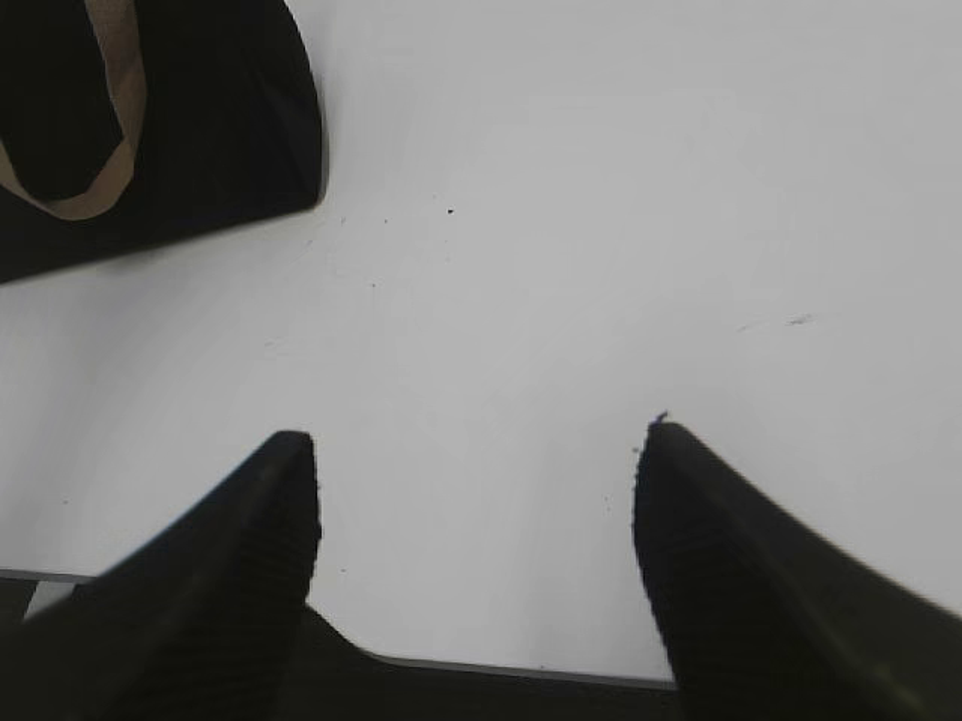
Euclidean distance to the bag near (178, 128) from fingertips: 398 mm
